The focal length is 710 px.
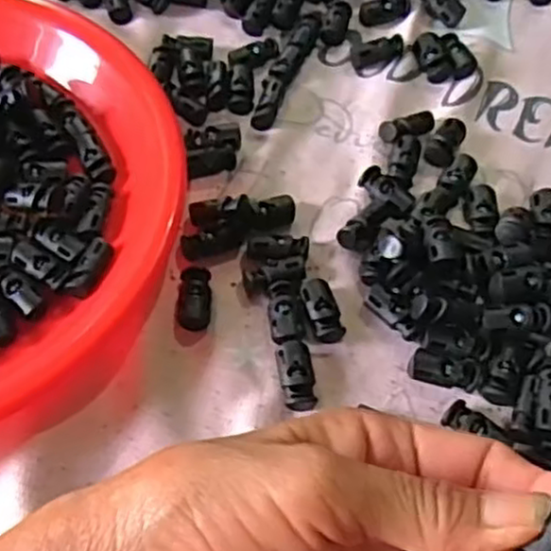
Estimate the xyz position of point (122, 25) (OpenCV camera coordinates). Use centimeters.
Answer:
(-8.5, -13.7, 40.1)

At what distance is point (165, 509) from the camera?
183 millimetres

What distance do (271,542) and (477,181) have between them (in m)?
0.229

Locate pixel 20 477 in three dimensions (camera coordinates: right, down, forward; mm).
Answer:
(-95, 75, 250)

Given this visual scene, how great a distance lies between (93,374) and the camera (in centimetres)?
28.1

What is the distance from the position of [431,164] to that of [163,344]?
16.1 cm

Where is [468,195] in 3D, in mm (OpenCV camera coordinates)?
(89, -36, 344)

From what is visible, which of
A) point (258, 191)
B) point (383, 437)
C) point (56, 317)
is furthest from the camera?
point (258, 191)

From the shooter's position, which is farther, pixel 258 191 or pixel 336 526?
pixel 258 191

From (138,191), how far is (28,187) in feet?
0.161

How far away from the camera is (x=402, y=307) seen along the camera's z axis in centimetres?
30.6

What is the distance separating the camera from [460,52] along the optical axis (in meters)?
0.399

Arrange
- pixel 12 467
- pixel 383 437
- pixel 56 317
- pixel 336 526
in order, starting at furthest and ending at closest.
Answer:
pixel 56 317, pixel 12 467, pixel 383 437, pixel 336 526

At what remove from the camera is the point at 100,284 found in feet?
0.982

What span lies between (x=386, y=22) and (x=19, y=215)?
23.2 centimetres

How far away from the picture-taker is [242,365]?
29.2 cm

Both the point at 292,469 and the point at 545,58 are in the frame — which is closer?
the point at 292,469

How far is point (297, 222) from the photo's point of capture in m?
0.338

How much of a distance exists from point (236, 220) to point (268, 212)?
0.017m

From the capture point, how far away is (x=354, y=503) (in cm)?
18.0

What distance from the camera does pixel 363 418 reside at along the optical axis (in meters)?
0.220

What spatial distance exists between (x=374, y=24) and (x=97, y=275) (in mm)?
223

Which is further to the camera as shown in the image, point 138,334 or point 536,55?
point 536,55
